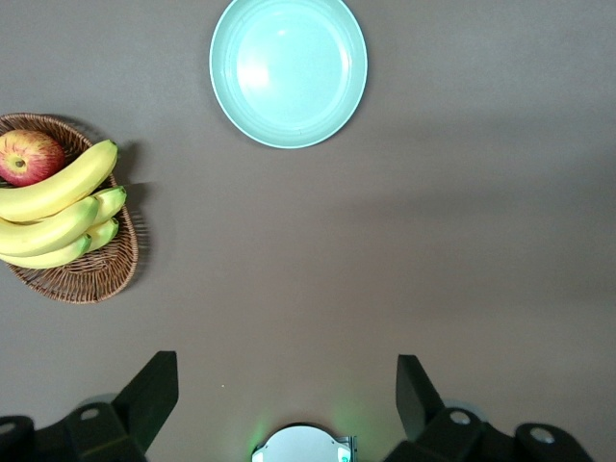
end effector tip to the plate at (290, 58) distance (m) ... 0.43
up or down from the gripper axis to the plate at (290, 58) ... up
